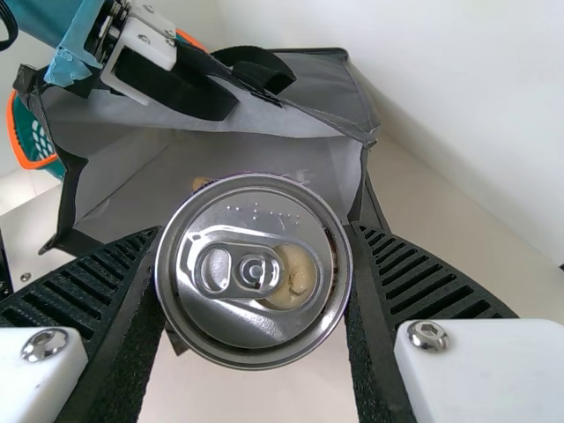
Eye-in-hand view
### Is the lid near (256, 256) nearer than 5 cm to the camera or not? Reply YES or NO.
NO

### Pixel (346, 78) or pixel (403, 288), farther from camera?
pixel (346, 78)

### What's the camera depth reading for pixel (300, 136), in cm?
28.0 cm

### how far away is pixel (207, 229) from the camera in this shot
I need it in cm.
10.0 cm

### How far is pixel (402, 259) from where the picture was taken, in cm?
9.6 cm

